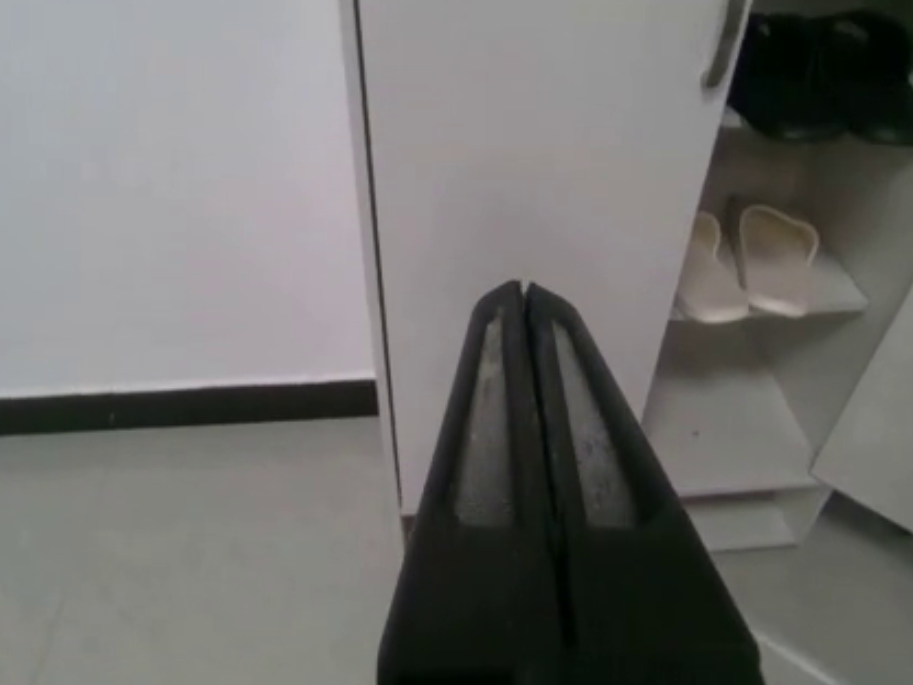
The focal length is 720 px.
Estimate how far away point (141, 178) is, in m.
0.701
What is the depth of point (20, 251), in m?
0.743
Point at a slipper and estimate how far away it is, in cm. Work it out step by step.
Position in the image: (778, 240)
Endpoints: (737, 254), (811, 266)
Apparent span = √((811 − 737)² + (266 − 254)²) = 75 px
Actual span ≈ 6.9 cm
Distance = focal length × actual span / apparent span = 720 × 6.9 / 75 = 66.2 cm
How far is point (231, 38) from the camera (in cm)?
62.2
